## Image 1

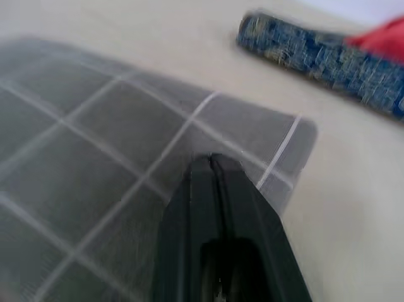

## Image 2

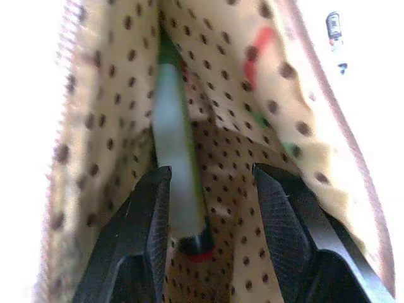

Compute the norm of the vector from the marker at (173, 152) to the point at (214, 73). 44mm
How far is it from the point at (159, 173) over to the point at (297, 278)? 49mm
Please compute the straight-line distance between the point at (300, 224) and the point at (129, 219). 44mm
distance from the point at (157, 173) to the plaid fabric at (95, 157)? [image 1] 27mm
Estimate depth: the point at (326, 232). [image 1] 118mm
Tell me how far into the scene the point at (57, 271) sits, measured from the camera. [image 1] 75mm
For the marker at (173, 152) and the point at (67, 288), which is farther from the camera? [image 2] The marker at (173, 152)
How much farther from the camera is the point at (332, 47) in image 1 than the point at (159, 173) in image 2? 150mm
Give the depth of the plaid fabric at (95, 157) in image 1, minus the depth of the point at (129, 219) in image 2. 34mm
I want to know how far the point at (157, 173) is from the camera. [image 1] 96mm
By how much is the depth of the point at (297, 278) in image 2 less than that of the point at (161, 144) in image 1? 41mm
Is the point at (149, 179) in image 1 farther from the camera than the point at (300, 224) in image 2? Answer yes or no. Yes
